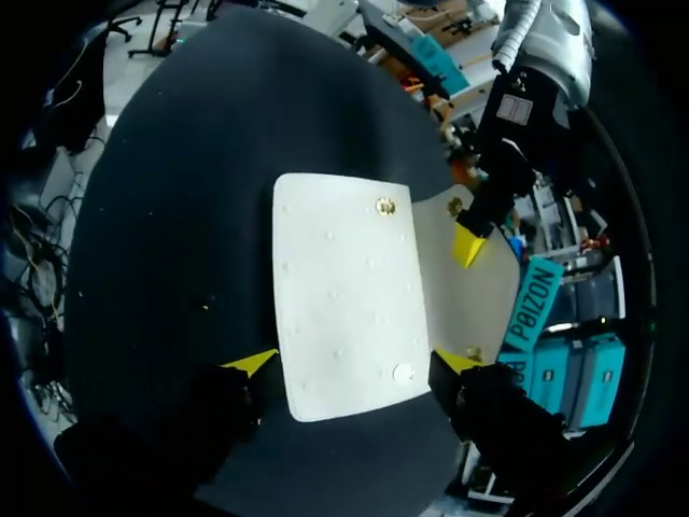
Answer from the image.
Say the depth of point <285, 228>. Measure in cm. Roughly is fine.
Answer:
around 17 cm
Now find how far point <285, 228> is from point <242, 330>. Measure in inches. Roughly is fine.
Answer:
around 4 in
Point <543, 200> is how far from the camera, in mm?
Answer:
around 1839 mm
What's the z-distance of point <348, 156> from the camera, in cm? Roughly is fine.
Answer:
around 30 cm
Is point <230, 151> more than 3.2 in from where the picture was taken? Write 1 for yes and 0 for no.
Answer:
1
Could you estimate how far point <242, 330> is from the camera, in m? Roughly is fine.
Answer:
around 0.18 m
